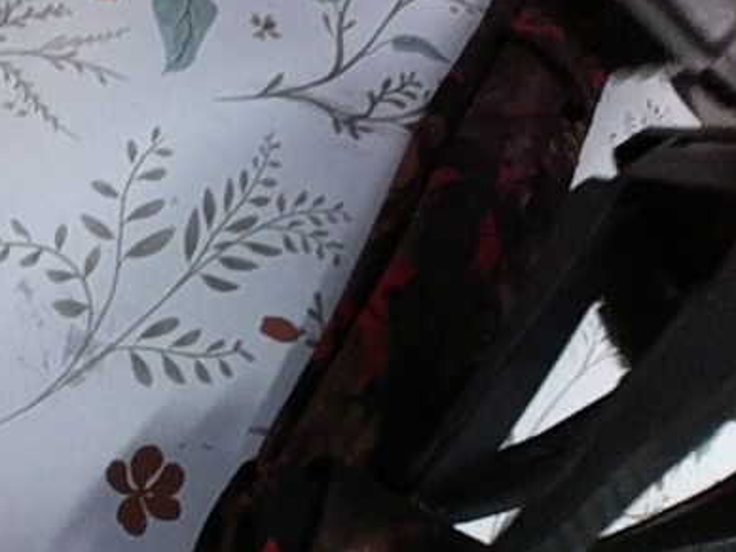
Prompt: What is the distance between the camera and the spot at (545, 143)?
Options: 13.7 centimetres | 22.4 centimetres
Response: 22.4 centimetres

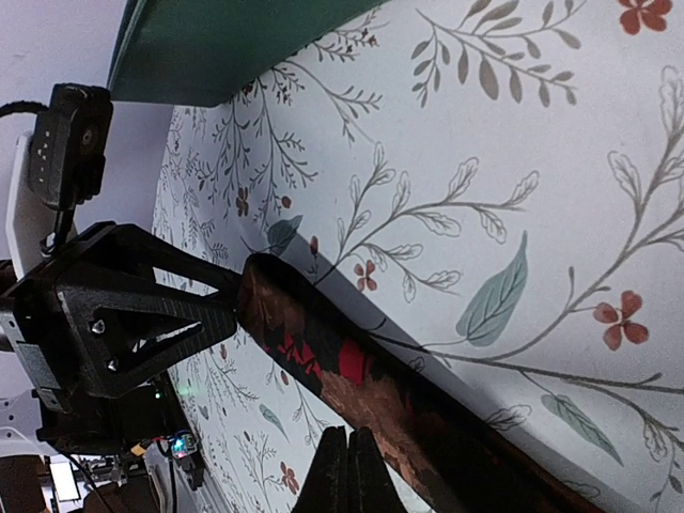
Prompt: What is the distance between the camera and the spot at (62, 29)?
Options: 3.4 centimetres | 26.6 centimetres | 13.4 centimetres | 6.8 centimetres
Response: 26.6 centimetres

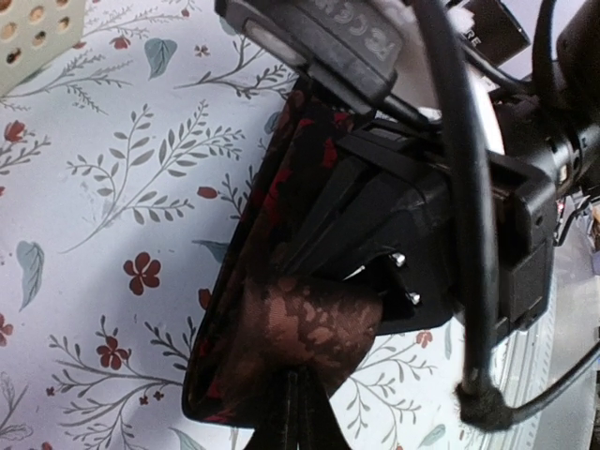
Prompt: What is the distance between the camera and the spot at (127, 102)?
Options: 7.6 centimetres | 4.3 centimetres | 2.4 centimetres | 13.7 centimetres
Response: 13.7 centimetres

